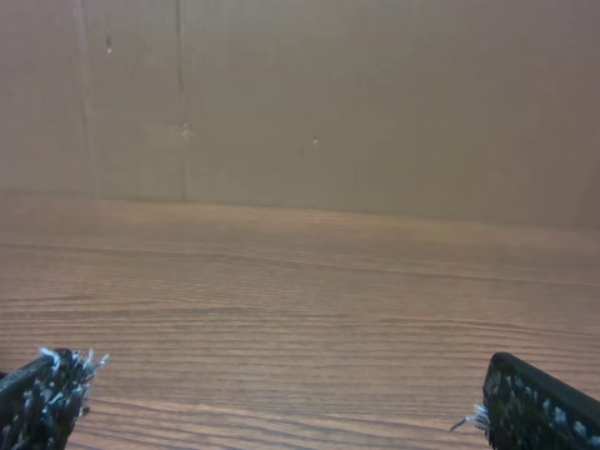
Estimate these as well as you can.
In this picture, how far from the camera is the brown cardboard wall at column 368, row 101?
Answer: That's 57.1 cm.
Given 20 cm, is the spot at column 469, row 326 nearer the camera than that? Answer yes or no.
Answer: no
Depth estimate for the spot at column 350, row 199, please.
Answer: I'd say 63.2 cm.
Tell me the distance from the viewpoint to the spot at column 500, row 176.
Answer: It's 61.4 cm away.
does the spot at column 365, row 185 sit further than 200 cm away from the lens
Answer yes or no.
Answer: no
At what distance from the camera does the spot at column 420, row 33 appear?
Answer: About 53.3 cm from the camera.
